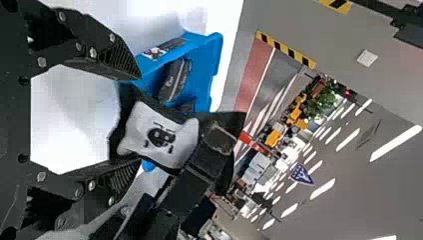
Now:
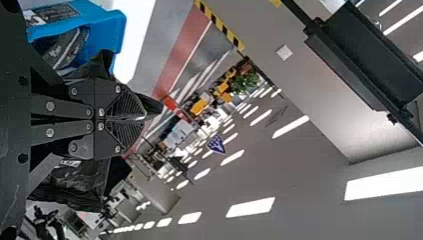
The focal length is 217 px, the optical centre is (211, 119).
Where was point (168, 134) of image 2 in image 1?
[245, 170]
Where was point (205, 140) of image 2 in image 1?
[284, 173]
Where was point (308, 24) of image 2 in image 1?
[396, 16]
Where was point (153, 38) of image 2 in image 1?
hidden
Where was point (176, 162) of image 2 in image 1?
[259, 198]
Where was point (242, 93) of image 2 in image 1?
[319, 117]
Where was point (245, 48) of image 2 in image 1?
[317, 65]
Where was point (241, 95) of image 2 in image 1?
[318, 119]
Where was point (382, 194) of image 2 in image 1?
out of view
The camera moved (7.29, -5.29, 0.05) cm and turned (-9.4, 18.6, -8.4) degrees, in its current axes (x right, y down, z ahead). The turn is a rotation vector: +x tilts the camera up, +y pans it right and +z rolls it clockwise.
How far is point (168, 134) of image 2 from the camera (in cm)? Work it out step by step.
Same point in image 1: (245, 170)
Lens distortion: small
Corrected for the turn = (245, 170) rotated by (9.4, -18.6, 8.4) degrees = (169, 133)
Shift in x = 169 - 168 = 1 px, too small to triangulate
Depth by eye ≈ 875.8 cm
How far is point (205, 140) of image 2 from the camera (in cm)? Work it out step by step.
Same point in image 1: (284, 173)
Lens distortion: small
Corrected for the turn = (284, 173) rotated by (9.4, -18.6, 8.4) degrees = (205, 139)
Shift in y = 139 - 140 = -1 px, too small to triangulate
Depth by eye ≈ 912.9 cm
